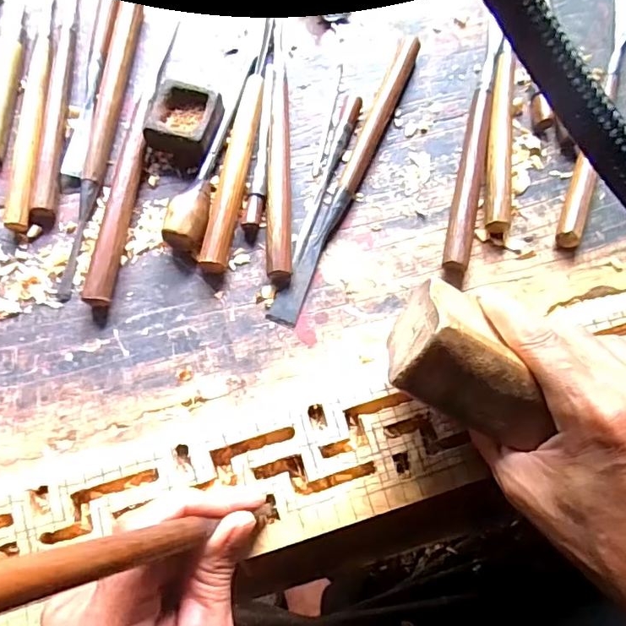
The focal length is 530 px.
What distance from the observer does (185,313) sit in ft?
1.193

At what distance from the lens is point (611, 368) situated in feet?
0.834

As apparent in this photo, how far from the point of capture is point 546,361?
0.811 feet

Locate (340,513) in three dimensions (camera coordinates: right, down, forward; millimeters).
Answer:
(16, 114, 301)

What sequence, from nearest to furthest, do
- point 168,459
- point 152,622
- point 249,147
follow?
1. point 152,622
2. point 168,459
3. point 249,147

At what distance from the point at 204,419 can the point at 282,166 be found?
7.48 inches

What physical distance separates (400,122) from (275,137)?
10.1cm

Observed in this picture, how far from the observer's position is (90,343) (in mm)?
355

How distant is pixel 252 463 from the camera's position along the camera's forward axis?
0.308 meters

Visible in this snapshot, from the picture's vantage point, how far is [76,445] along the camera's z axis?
0.333m

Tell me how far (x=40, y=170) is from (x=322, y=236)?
209 mm

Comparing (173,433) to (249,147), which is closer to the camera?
(173,433)

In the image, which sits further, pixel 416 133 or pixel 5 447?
pixel 416 133

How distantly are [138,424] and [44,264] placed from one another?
0.135m

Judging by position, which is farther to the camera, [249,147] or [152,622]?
[249,147]

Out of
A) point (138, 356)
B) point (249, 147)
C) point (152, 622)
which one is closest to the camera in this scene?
point (152, 622)

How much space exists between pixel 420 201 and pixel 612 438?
0.223 m

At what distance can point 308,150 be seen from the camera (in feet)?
1.330

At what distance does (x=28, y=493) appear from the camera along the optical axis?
298 mm

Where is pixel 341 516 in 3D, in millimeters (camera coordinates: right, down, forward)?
(16, 116, 301)

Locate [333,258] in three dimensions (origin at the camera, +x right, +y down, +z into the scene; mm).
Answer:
(14, -39, 379)

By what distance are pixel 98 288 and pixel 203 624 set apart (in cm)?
21.4

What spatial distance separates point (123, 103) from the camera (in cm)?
40.8
